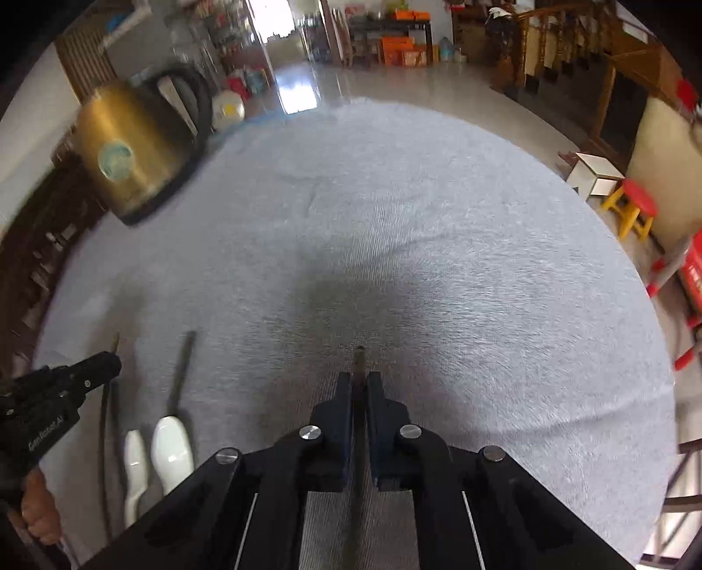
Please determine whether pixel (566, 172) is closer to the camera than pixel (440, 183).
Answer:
No.
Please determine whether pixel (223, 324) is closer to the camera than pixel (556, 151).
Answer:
Yes.
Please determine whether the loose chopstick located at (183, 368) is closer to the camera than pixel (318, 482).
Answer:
No.
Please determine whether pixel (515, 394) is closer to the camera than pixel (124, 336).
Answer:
Yes.
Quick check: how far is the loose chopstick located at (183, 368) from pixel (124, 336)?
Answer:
Approx. 0.100 m.
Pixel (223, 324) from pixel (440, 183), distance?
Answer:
Approx. 0.203 m.
